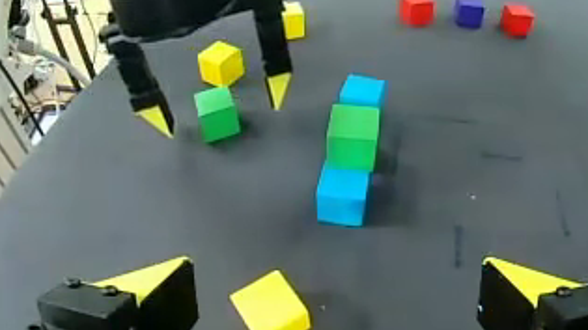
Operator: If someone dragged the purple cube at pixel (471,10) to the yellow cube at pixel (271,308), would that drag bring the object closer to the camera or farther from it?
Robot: Closer.
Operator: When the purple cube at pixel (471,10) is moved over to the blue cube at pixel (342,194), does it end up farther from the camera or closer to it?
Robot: Closer.
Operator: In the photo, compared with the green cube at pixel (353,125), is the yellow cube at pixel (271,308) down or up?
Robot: Down.
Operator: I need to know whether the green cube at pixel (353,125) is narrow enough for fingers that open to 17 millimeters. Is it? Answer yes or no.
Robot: No.
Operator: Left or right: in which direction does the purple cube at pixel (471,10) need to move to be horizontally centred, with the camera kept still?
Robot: Left.
